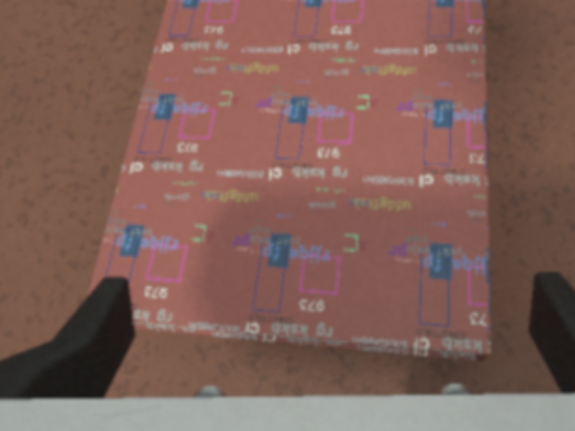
the spot at pixel [36, 115] behind the book @ [315, 128] (depth) (cm) = 6
more distant: the spot at pixel [521, 47] or the spot at pixel [371, 218] = spot at pixel [521, 47]
the spot at pixel [501, 169] observed depth (cm) = 21
